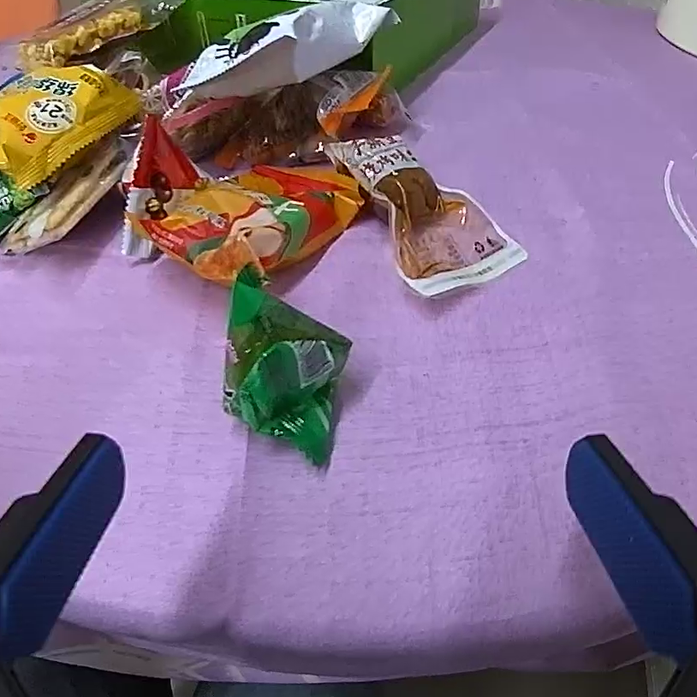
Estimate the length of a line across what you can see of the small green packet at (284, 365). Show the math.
Real size ≈ 3.5 cm
Endpoints: (226, 354), (339, 376)
Size in pixels = sqrt((339 - 226)^2 + (376 - 354)^2) = 115 px
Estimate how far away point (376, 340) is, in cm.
19.1
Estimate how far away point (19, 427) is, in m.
0.167
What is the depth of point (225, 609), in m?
0.127
